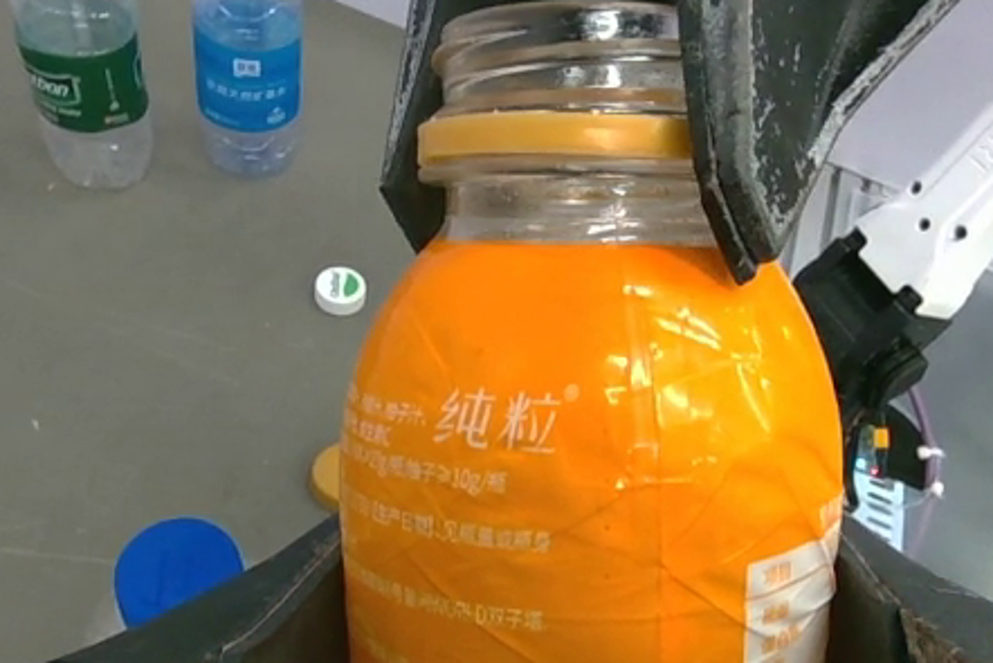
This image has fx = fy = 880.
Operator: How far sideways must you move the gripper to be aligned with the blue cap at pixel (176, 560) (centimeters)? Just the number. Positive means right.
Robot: -10.2
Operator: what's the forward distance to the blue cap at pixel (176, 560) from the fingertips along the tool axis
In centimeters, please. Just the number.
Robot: 2.5
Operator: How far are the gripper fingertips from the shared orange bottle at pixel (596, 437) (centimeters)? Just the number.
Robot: 6.7
